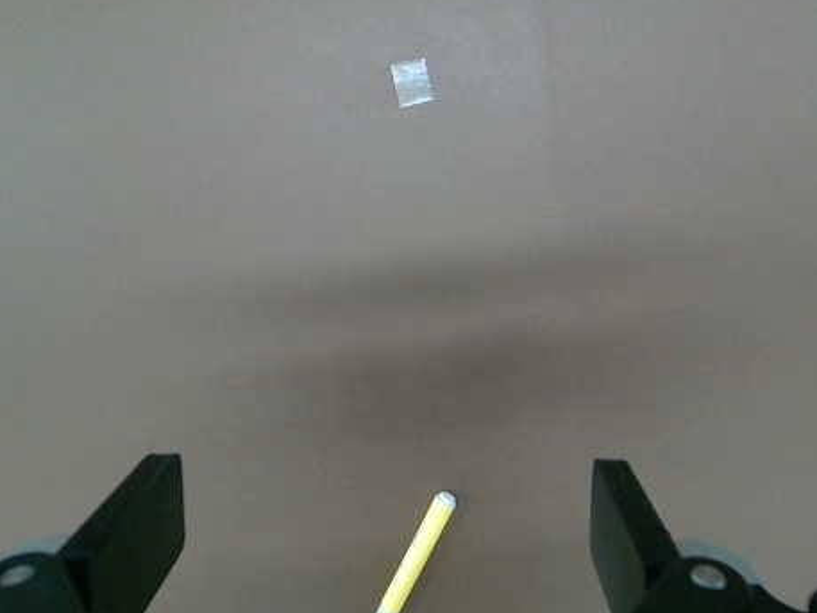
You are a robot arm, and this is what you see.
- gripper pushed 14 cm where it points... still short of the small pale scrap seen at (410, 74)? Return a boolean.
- True
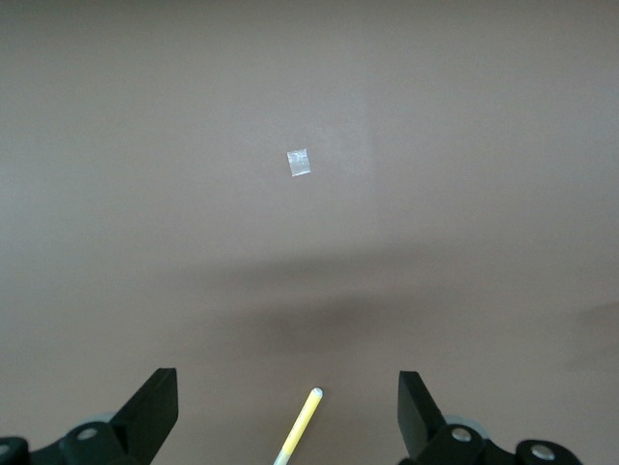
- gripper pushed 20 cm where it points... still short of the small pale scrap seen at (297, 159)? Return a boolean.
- True
